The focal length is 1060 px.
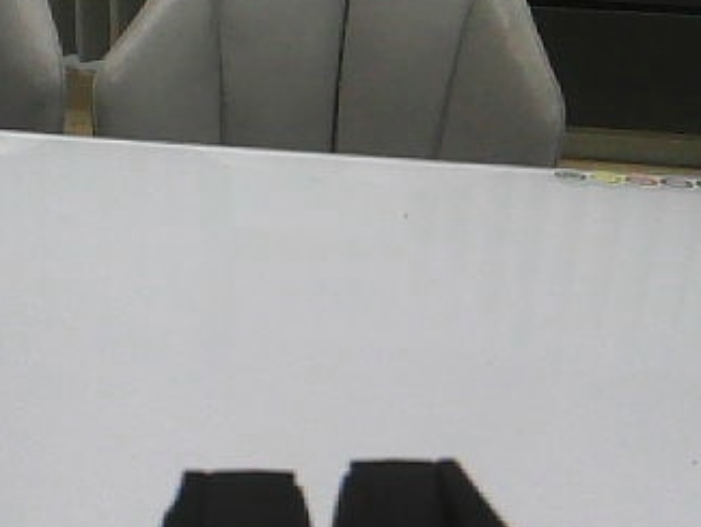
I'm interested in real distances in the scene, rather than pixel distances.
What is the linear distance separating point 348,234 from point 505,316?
0.145 meters

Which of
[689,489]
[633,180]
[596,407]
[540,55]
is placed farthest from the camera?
[540,55]

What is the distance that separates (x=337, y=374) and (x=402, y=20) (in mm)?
677

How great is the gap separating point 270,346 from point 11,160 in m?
0.357

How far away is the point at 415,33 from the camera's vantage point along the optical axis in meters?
1.134

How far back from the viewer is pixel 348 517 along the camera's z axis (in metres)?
0.115

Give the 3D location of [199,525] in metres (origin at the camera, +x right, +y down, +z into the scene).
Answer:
(-0.016, 0.027, 0.109)

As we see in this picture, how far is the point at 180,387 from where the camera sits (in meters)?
0.521

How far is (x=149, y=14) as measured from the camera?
43.63 inches

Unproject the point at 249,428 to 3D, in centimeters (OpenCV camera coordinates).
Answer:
(-4.7, 7.7, 49.1)

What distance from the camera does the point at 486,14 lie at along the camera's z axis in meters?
1.094

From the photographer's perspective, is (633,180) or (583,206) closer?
(583,206)

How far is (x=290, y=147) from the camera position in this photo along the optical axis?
1.175 meters

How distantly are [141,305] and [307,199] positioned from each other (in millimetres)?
211

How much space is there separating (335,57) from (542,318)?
0.620 m

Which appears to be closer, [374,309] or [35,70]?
[374,309]

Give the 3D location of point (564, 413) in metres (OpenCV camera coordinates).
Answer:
(0.104, 0.073, 0.527)

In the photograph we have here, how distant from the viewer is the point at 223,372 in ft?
1.764

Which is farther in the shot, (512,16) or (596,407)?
(512,16)

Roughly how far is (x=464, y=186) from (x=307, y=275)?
0.702ft

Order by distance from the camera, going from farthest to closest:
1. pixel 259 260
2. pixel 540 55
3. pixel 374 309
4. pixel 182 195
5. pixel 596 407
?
pixel 540 55
pixel 182 195
pixel 259 260
pixel 374 309
pixel 596 407

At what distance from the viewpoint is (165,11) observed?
1.109 meters

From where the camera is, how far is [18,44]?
3.532 feet
